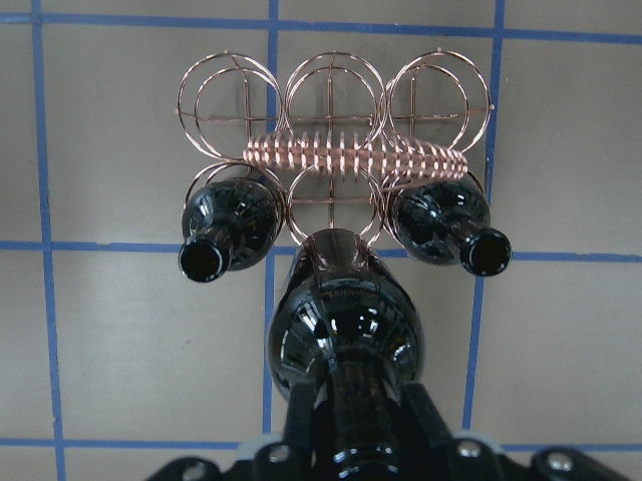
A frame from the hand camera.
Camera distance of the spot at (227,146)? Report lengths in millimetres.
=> 496
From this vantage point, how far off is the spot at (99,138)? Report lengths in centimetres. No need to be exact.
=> 49
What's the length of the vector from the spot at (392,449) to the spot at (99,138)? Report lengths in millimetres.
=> 482
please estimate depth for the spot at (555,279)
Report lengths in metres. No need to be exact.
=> 0.53
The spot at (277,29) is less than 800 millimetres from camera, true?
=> yes
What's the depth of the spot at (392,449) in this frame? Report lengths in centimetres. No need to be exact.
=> 12
